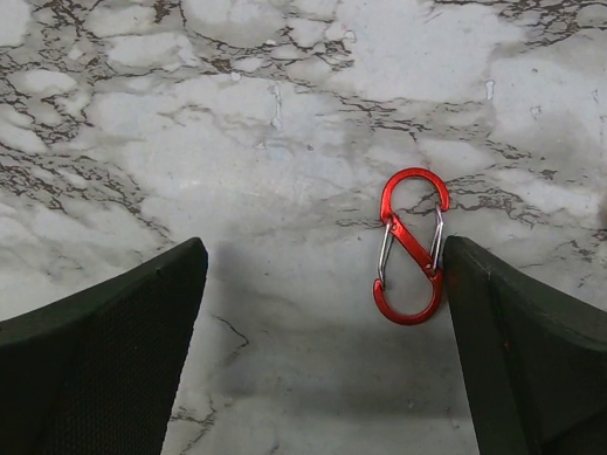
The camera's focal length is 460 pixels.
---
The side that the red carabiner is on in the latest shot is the right.
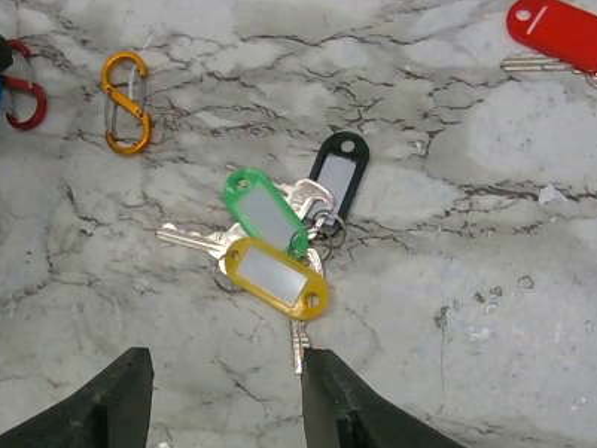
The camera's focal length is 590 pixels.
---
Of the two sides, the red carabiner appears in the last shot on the left.
